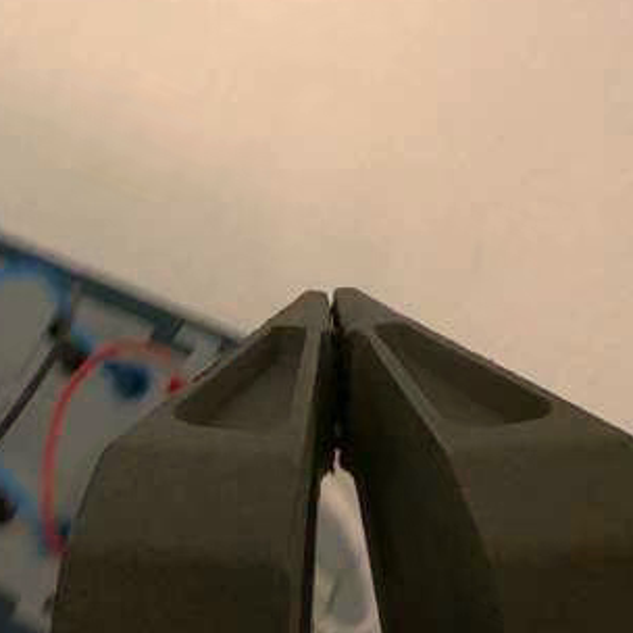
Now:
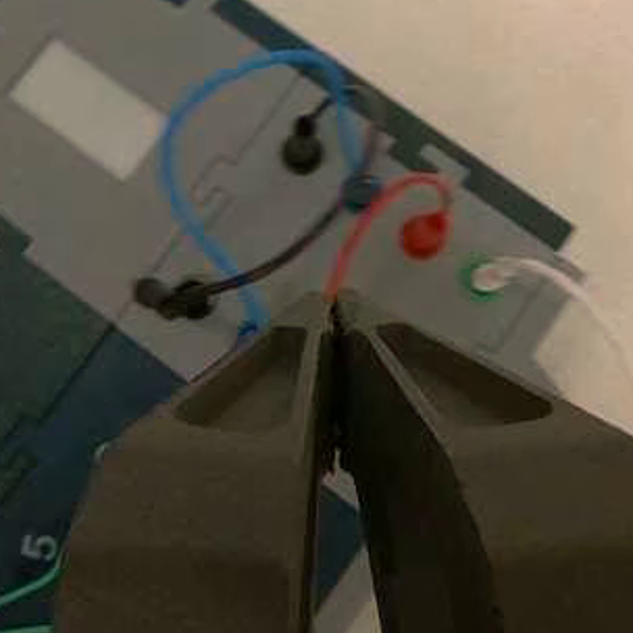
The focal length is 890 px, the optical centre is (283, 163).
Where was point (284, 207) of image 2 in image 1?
[67, 406]
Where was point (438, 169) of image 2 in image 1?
[194, 345]
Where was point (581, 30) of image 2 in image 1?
[338, 207]
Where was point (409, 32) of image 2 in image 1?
[192, 240]
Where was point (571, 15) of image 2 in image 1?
[327, 197]
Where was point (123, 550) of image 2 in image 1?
on the gripper
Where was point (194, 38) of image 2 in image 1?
out of view
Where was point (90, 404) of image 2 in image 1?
out of view
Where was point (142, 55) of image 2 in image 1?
out of view
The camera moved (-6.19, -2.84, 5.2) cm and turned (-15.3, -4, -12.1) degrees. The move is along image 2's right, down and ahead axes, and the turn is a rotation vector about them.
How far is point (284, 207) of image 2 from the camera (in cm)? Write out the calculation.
In image 1: (67, 406)
Lens distortion: small
Without the rotation = (67, 406) rotated by (15.3, 4, 12.1) degrees = (118, 121)
Shift in x = 118 - 284 = -166 px
Pixels from centre = 118 - 283 = -165 px
Depth = (focal length * move right - pixels from centre * move ahead) / shift = (890 * (-6.19) - (-165) * 5.2) / (-166) = (-5509.1 - (-858)) / (-166) = -4651.1 / (-166) = 28.0 cm
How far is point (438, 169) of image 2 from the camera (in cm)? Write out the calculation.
In image 1: (194, 345)
Lens distortion: small
Without the rotation = (194, 345) rotated by (15.3, 4, 12.1) degrees = (247, 90)
Shift in x = 247 - 438 = -191 px
Pixels from centre = 247 - 283 = -36 px
Depth = (focal length * move right - pixels from centre * move ahead) / shift = (890 * (-6.19) - (-36) * 5.2) / (-191) = (-5509.1 - (-187.2)) / (-191) = -5321.9 / (-191) = 27.9 cm
